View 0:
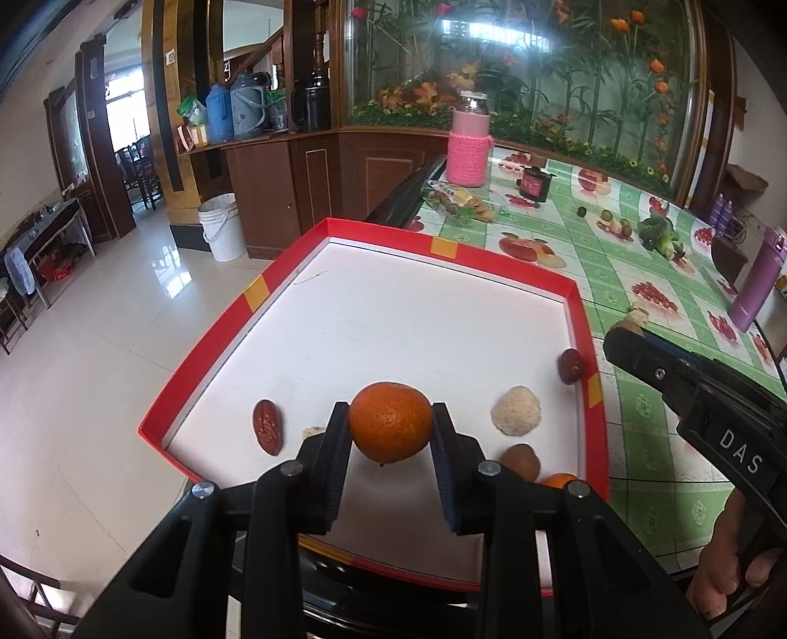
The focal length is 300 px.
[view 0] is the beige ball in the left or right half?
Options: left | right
right
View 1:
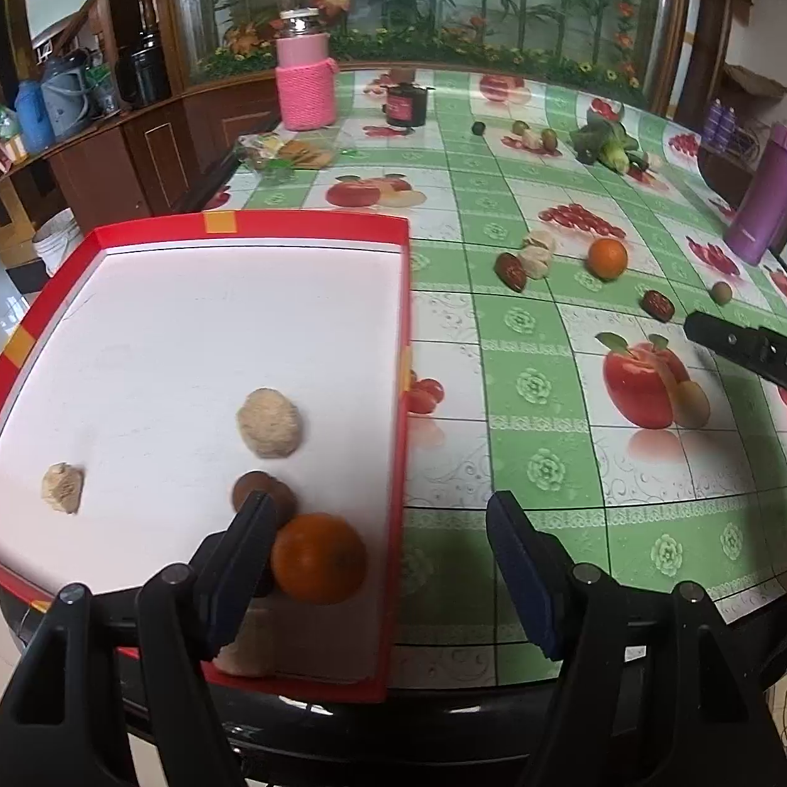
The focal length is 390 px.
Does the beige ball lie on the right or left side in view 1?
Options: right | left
left
